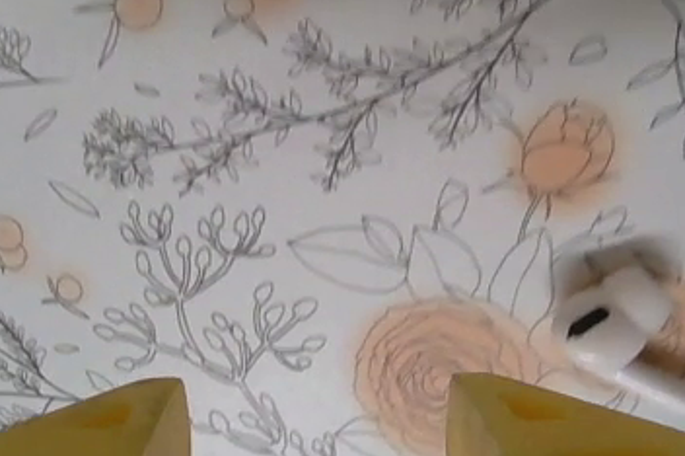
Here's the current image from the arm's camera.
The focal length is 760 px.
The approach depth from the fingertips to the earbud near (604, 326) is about 4.7 cm.
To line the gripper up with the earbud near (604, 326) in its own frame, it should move 5.7 cm to the right and 2.7 cm down.
